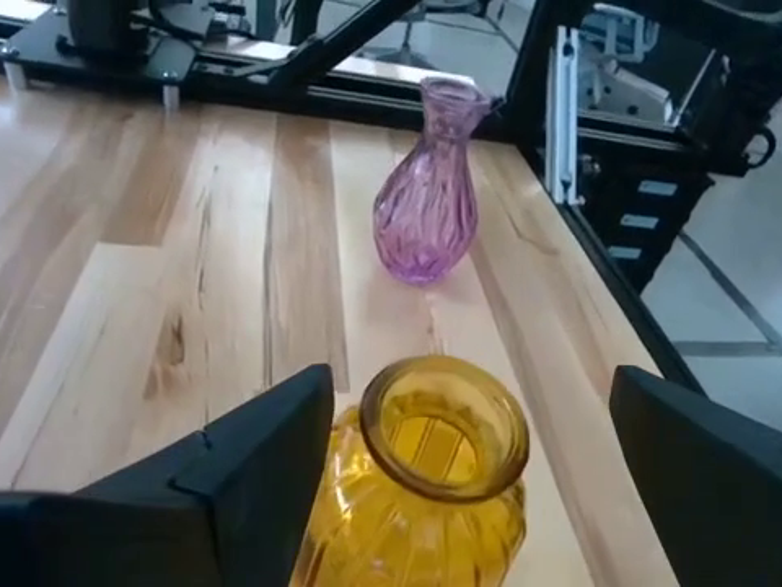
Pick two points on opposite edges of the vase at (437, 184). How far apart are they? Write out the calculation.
Actual size ≈ 11.4 cm
Endpoints: (400, 280), (475, 88)
Size in pixels = √((475 - 400)² + (280 - 88)²) = 206 px
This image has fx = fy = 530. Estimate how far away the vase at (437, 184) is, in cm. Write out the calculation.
Distance from the camera = focal length × actual size / size in pixels = 530 × 11.4 / 206 = 29.3 cm
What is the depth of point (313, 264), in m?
0.32
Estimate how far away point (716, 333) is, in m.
1.90
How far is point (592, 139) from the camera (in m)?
0.54
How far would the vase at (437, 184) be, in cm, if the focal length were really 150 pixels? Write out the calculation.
Distance from the camera = focal length × actual size / size in pixels = 150 × 11.4 / 206 = 8.3 cm
